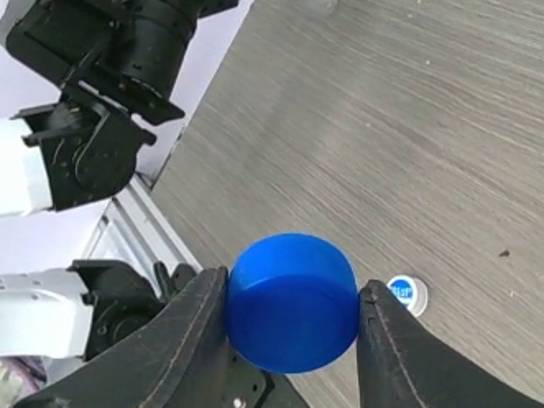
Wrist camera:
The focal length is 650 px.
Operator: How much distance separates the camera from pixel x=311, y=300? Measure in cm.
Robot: Roughly 13.1 cm from the viewpoint.
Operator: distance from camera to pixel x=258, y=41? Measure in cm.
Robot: 71.7 cm or so.
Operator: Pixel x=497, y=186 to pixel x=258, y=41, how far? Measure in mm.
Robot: Straight line: 362 mm.
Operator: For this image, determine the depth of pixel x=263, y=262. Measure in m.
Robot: Close to 0.134 m.
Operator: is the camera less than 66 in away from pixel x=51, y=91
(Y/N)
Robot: Y
